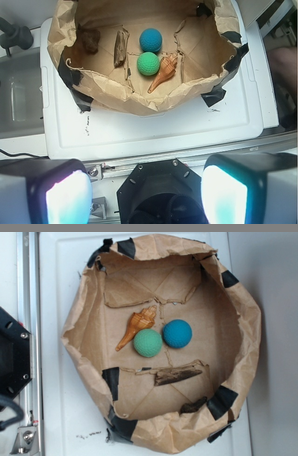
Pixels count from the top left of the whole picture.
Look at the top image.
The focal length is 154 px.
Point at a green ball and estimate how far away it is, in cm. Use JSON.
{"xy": [147, 63], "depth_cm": 25.5}
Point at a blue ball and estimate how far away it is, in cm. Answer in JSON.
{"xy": [150, 40], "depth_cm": 25.9}
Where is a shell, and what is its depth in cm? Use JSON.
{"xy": [165, 72], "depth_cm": 26.7}
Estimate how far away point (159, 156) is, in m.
0.27
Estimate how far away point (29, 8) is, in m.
0.27
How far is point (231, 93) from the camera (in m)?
0.28
